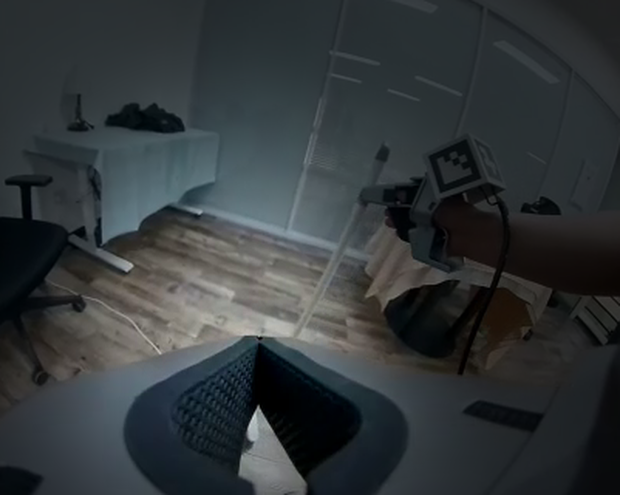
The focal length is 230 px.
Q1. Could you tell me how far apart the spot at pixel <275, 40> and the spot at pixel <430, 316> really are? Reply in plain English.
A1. Just about 2.3 m.

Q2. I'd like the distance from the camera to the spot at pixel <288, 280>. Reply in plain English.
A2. About 1.6 m.

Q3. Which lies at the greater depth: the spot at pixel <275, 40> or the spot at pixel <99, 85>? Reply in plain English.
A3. It would be the spot at pixel <275, 40>.

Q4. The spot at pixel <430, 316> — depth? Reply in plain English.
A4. Depth: 1.7 m.

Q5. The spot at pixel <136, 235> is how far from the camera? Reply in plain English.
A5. It's about 1.4 m away.

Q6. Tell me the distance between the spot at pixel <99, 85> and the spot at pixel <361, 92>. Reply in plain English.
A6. They're about 1.8 m apart.

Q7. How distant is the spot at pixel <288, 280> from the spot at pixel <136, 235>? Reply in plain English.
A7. I get 1.1 m.

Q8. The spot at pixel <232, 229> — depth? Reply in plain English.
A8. The spot at pixel <232, 229> sits about 1.9 m away.

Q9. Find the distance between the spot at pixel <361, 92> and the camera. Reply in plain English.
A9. Estimated at 1.5 m.

